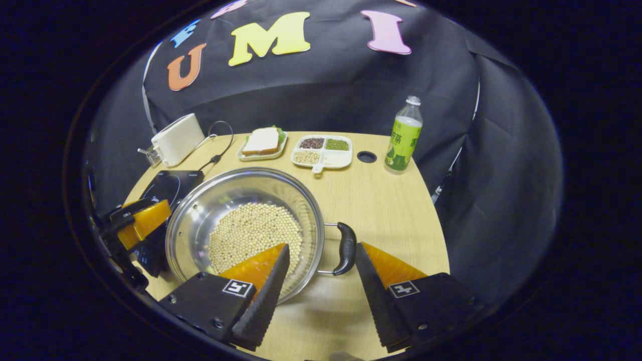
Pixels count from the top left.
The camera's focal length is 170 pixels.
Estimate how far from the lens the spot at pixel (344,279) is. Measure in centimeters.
20.3 centimeters

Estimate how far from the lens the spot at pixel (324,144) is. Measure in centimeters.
45.7 centimeters

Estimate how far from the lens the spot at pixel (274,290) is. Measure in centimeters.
8.2 centimeters

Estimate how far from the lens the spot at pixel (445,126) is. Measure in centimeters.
52.6 centimeters

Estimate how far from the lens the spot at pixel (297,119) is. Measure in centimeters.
62.8 centimeters

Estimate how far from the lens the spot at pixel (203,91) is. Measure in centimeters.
47.1 centimeters

